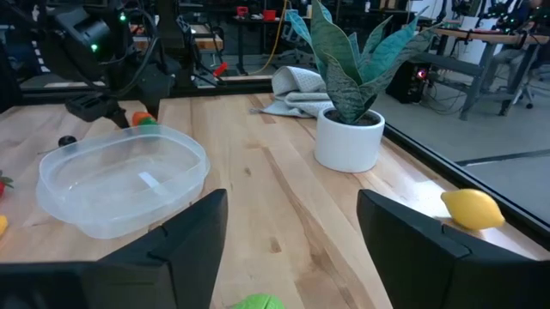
* **fingers-to-yellow lemon at [473, 206] vertical offset, gripper frame:** down 0.112 metres
* **the white pot at [346, 142] left/right of gripper:** right
* **viewer distance to the white pot at [346, 142]:** 0.396 metres
* **fingertip-to-yellow lemon at [473, 206] lateral offset:** right 0.217 metres
* **remaining stroke from fingertips to the yellow lemon at [473, 206]:** 0.179 metres
